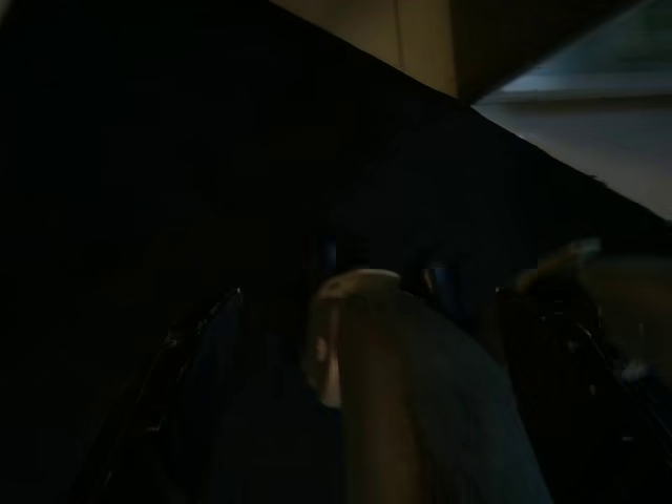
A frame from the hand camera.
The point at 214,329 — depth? 3.5 inches
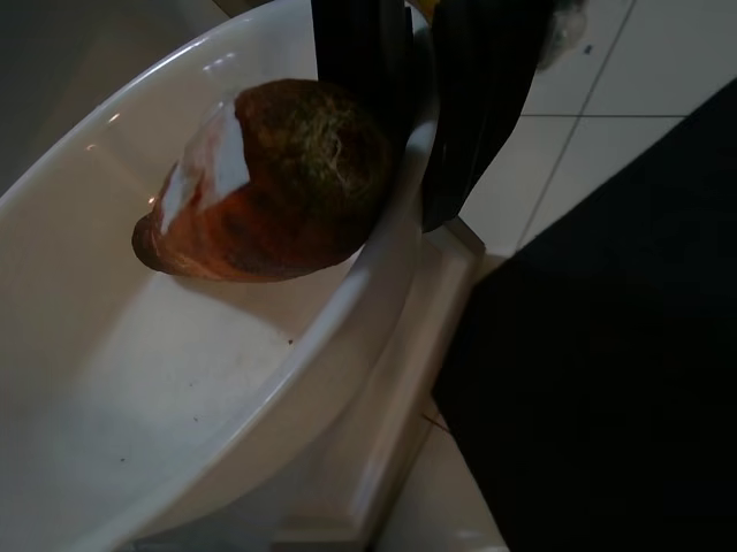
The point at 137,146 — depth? 6.3 inches
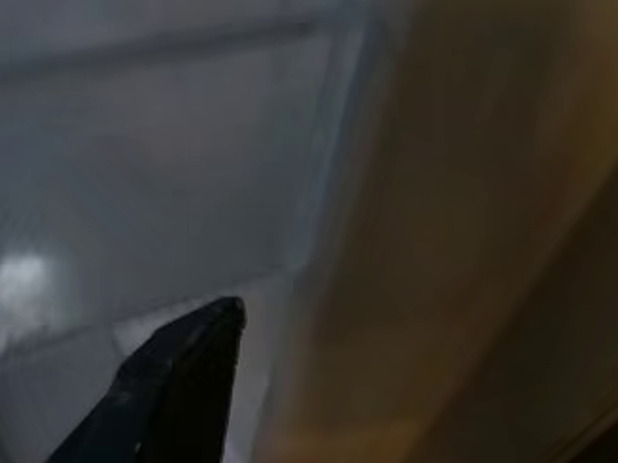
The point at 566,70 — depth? 3.3 inches
